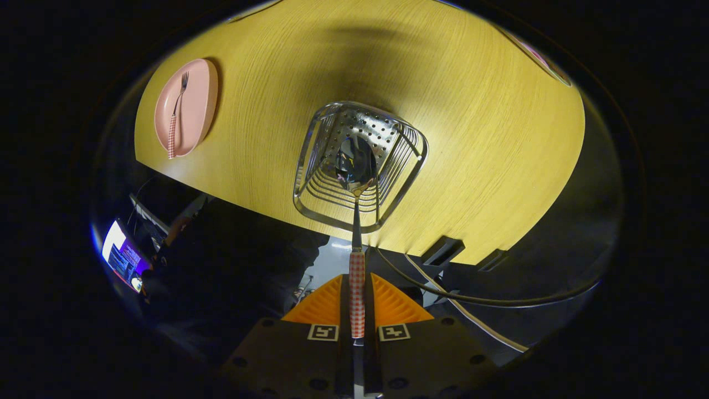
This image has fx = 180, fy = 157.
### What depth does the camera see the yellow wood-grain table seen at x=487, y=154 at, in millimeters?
187 mm

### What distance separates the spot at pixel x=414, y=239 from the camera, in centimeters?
30.1 cm

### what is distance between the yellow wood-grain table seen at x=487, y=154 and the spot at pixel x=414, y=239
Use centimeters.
19.8 cm

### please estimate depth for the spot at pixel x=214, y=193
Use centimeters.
27.7 cm

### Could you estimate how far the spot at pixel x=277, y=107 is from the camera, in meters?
0.173 m

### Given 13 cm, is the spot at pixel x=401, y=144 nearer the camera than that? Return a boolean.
false

